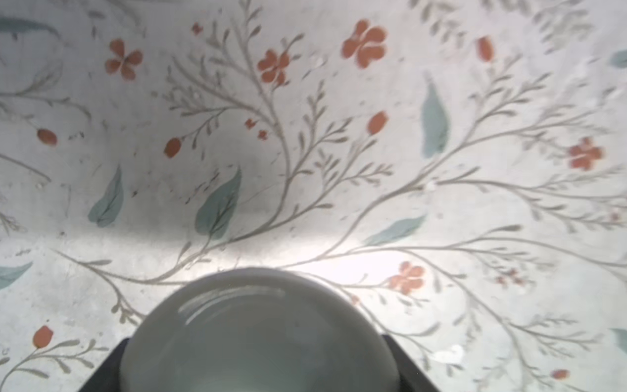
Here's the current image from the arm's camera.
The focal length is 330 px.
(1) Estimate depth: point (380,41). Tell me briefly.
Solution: 13 centimetres or so.
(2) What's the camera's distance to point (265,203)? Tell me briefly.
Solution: Looks like 14 centimetres.
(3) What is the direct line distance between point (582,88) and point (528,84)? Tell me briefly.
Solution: Around 2 centimetres.
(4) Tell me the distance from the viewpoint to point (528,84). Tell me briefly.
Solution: Roughly 15 centimetres from the viewpoint.
